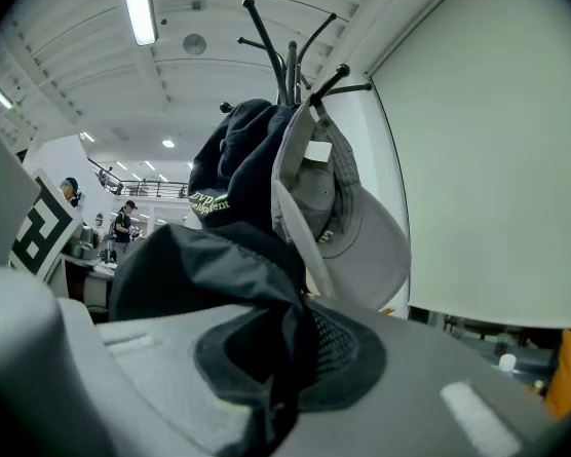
1. I want to know how far the spot at pixel (x=341, y=312) is from the camera. In cm, please.
8.0 cm
2. Distance of the spot at pixel (x=287, y=162) from the lens (cm)?
16.2 cm
3. Out of the spot at pixel (x=427, y=237) and the spot at pixel (x=411, y=220), which one is the farther away?
the spot at pixel (x=411, y=220)
4. Estimate depth: the spot at pixel (x=410, y=127). In cm, please.
67.7 cm
5. how far between the spot at pixel (x=412, y=175) and the spot at pixel (x=427, y=237)
In cm, please.
37.6 cm
6. Please give distance of the spot at pixel (x=410, y=127) from the spot at pixel (x=287, y=162). In cm, please.
108.1 cm
7. Guess how far the spot at pixel (x=368, y=286) is from the lens. In cm, please.
14.4 cm
8. What's the camera depth reading for the spot at pixel (x=412, y=175) (cm)?
71.3 cm
